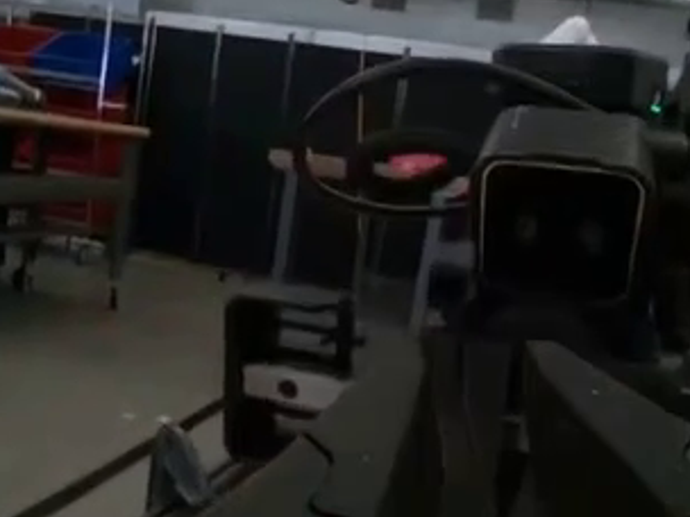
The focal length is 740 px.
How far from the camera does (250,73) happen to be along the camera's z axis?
14.923 ft

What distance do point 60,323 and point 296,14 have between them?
8.487ft

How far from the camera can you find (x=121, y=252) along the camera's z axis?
3957mm

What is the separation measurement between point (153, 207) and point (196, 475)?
173.21 inches

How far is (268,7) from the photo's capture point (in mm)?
4937

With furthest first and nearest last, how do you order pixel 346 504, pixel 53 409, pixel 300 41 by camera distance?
pixel 300 41
pixel 53 409
pixel 346 504

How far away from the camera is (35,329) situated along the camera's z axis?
3.345 m

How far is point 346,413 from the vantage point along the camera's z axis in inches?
3.17

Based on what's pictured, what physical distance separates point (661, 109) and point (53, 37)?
4743mm

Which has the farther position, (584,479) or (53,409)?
(53,409)

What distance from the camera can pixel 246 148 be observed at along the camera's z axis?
4.568 meters

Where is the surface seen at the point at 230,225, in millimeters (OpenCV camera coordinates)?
(-695, -205, 4635)

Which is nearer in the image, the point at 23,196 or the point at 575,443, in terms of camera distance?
the point at 575,443

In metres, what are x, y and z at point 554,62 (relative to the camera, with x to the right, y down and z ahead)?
(0.073, -0.069, 0.250)

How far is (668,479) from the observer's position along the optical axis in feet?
0.209

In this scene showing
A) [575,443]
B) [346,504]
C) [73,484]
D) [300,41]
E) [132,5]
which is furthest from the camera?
[132,5]

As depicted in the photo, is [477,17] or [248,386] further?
[477,17]

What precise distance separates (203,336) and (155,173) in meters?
1.579

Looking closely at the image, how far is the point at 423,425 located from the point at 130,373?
9.872ft

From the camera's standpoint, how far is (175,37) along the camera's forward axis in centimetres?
467.5

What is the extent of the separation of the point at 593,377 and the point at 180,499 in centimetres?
47.9

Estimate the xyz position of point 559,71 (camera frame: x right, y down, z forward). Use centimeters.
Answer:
(7.4, -6.5, 24.7)

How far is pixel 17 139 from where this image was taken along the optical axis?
3730 mm
